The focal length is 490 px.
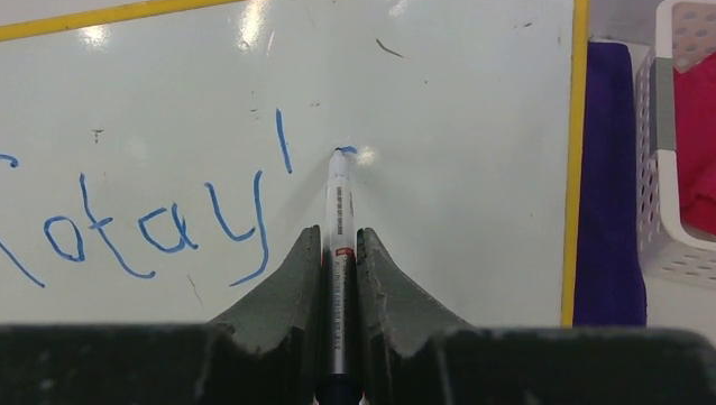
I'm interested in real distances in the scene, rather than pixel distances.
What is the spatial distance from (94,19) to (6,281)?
5.61 inches

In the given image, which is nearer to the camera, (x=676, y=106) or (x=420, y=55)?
(x=420, y=55)

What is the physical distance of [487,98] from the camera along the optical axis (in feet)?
0.653

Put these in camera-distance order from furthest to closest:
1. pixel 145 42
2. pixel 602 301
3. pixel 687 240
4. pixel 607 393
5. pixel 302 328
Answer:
pixel 602 301, pixel 687 240, pixel 145 42, pixel 302 328, pixel 607 393

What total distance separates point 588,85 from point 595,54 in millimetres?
34

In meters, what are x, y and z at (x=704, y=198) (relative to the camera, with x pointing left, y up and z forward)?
(-0.235, 0.003, 0.333)

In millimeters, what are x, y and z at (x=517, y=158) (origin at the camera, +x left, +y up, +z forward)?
(-68, 19, 207)

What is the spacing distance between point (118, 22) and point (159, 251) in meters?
0.109

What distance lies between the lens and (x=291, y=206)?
225 mm

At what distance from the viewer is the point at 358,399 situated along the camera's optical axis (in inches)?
3.74

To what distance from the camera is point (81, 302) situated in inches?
9.87

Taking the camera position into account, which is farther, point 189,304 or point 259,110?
point 189,304

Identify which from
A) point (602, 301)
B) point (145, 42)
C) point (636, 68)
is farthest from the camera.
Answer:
point (636, 68)

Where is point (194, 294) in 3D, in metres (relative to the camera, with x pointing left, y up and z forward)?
(0.086, -0.048, 0.254)

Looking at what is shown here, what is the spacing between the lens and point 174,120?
0.208 metres

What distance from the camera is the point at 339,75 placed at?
20.0 centimetres

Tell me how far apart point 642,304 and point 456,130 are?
231mm

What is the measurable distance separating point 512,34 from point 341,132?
79 millimetres

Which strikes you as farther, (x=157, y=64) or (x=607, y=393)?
(x=157, y=64)

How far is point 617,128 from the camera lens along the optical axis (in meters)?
0.401

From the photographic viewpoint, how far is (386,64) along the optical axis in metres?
0.198

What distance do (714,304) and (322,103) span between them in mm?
324

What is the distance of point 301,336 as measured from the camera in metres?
0.076
